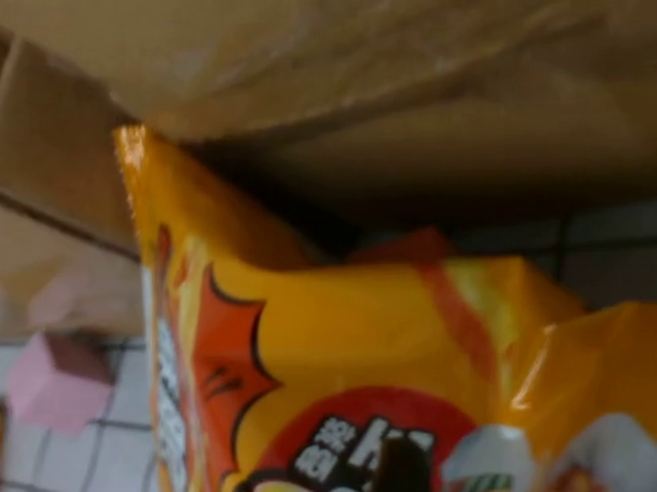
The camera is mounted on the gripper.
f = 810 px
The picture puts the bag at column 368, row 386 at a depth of 161 mm.
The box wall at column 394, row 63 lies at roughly 196 mm from the camera.
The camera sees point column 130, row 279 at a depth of 295 mm.
